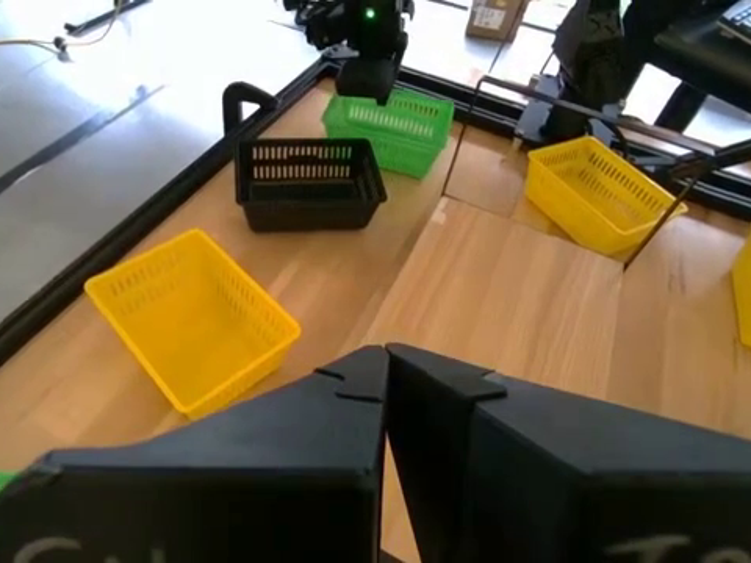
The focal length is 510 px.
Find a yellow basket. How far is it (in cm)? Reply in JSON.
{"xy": [208, 333], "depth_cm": 45.9}
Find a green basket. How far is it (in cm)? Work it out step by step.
Location: (410, 155)
Edges: (325, 110), (445, 143)
Apparent span = sqrt((445 - 325)**2 + (143 - 110)**2) = 124 px
Physical span ~ 16.0 cm
Distance from the camera = focal length * physical span / apparent span = 510 * 16.0 / 124 = 65.8 cm
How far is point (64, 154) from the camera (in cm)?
187.5
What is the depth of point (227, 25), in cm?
268.0
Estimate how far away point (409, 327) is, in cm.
43.4
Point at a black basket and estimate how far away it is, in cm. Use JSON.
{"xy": [309, 185], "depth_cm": 60.6}
